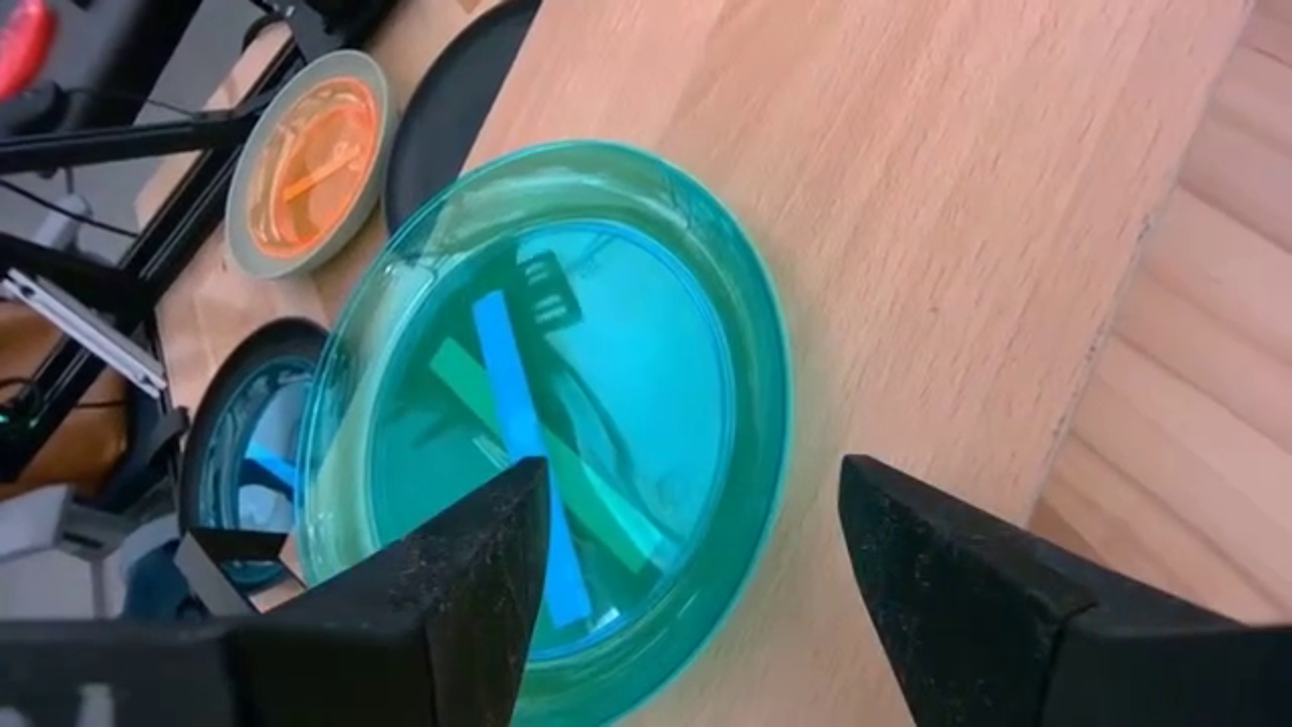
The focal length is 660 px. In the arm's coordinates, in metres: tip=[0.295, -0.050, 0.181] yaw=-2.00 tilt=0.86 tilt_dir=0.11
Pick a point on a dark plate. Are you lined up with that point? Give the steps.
Dark plate: at (455, 101)
Going straight down, the gripper lands at: (798, 513)
Error right in the image ≈ -0.244 m
Error up in the image ≈ 0.302 m
Image right, in the arm's axes = (cos(yaw), sin(yaw)) = (cos(-2.00), sin(-2.00)) = (-0.416, -0.909)
Image up, in the arm's axes = (-sin(yaw), cos(yaw)) = (0.909, -0.416)
Move = error right × image right + error up × image up = -0.244 × (-0.416, -0.909) + 0.302 × (0.909, -0.416) = (0.376, 0.096) m
New position = tip + move = (0.295, -0.050) + (0.376, 0.096) = (0.671, 0.046) m
Length of the move = √(0.376² + 0.096²) = 0.388 m
Lined up (within 0.02 m)? 0.388 ≥ 0.02, so no
